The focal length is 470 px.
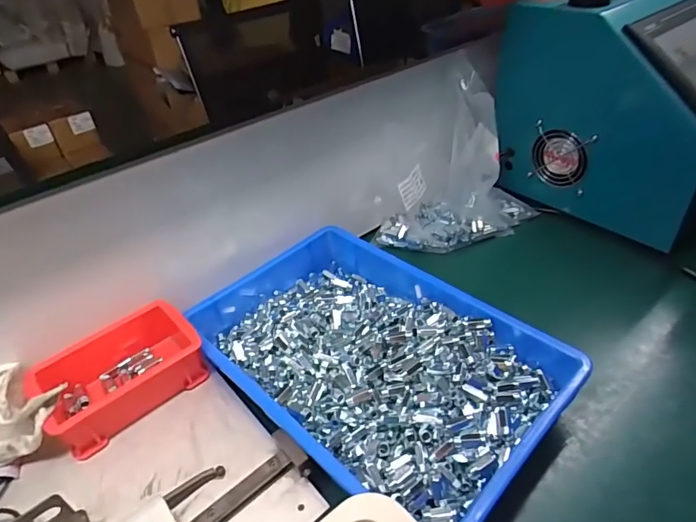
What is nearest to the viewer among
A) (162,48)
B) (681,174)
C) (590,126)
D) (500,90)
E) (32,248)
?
(32,248)

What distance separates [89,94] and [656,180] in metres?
2.488

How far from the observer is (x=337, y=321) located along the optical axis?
53.9 centimetres

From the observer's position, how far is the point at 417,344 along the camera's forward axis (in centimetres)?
48.6

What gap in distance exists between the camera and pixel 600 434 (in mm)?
449

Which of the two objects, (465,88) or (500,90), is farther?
(500,90)

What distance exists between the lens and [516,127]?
0.715 m

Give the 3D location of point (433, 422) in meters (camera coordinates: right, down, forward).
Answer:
(0.077, 0.146, 0.425)

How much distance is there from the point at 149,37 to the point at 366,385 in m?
2.264

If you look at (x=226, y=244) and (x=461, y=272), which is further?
(x=461, y=272)

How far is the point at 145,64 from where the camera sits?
7.456 feet

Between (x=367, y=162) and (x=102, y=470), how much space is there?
47.4cm

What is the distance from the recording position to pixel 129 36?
2.276 m

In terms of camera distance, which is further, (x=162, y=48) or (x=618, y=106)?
(x=162, y=48)

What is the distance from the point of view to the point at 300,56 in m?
1.831

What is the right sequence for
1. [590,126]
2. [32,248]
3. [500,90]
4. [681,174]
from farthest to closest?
[500,90] → [590,126] → [681,174] → [32,248]

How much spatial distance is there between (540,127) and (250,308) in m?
0.482

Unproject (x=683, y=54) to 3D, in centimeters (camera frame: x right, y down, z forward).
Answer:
(40.5, -25.0, 56.8)

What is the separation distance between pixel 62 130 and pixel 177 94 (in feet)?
1.978

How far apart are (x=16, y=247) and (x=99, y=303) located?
106mm

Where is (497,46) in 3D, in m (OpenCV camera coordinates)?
(0.214, -0.307, 0.673)

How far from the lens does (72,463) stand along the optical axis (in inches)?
17.34

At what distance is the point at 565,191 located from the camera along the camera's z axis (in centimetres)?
70.1
